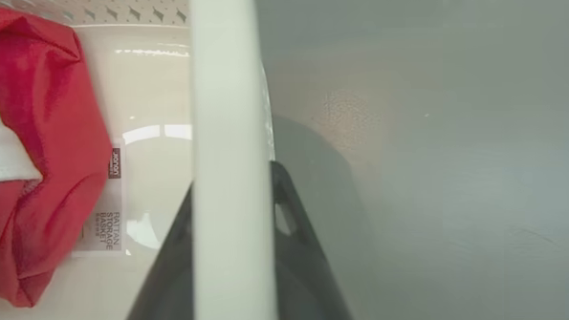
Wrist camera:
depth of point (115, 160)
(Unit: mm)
about 228 millimeters

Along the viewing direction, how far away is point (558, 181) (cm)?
about 20.1 centimeters

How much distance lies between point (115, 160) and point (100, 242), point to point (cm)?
about 4.1 centimeters

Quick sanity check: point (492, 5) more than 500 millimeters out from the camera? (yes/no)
no

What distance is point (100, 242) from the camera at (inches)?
about 9.0 inches

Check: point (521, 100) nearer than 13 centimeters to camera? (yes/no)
no

